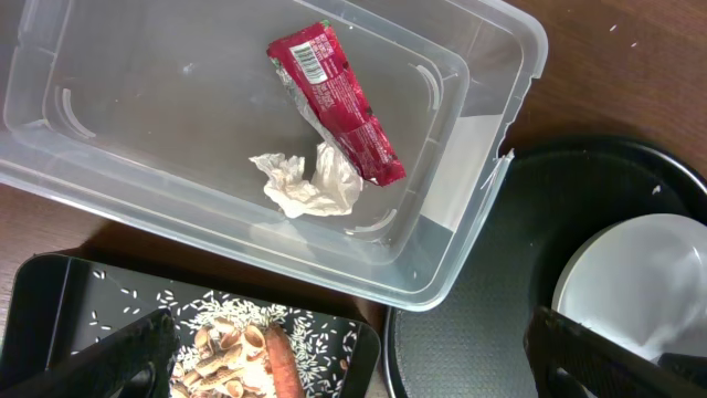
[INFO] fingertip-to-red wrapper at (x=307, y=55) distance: 22.8 cm
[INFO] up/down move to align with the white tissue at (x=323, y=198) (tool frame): down: 4.7 cm
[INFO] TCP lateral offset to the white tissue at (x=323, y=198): left: 2.3 cm
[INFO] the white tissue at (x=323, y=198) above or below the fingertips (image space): above
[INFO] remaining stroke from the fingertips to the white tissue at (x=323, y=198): 17.4 cm
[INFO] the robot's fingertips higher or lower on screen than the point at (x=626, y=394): higher
